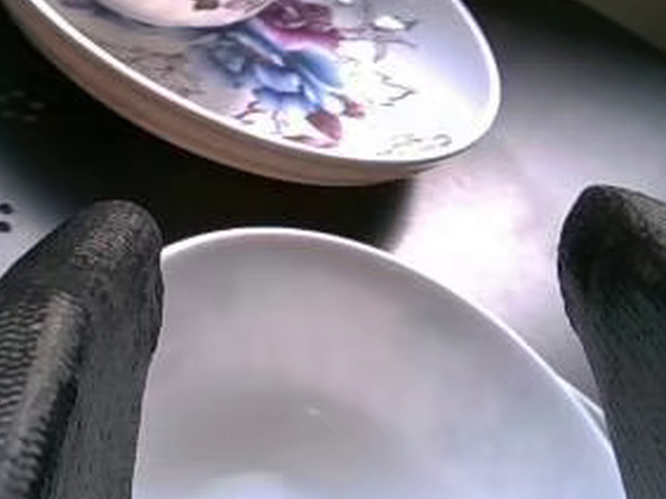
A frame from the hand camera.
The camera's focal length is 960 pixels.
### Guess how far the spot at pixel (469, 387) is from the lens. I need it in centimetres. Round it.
25 centimetres or so.

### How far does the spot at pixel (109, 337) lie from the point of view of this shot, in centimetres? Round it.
About 7 centimetres.

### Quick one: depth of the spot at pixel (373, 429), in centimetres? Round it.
About 25 centimetres.

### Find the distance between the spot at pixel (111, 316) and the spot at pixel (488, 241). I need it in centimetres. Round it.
Somewhere around 30 centimetres.

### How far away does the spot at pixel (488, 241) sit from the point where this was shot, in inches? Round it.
Roughly 14 inches from the viewpoint.

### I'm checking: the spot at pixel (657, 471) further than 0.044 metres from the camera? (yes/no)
Yes

